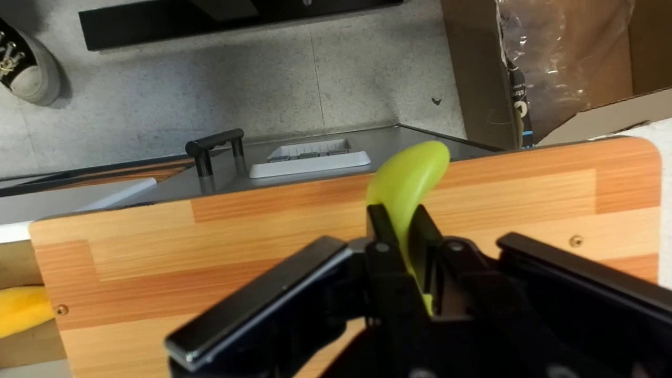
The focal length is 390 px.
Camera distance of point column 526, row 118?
Around 16.2 in

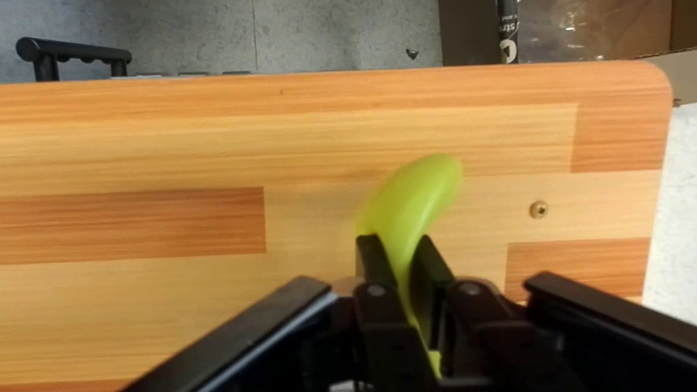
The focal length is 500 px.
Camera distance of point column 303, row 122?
Around 8.1 in

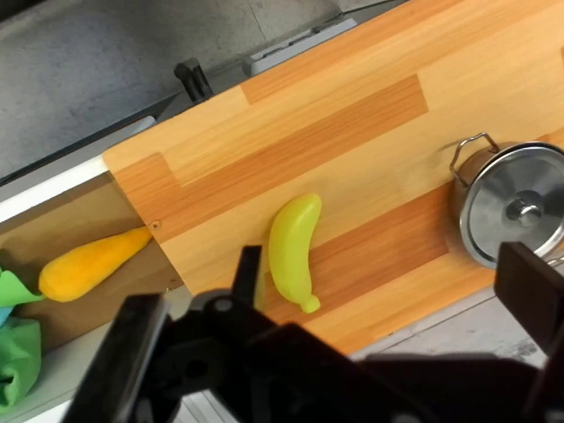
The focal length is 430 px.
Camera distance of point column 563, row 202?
Around 11.9 in

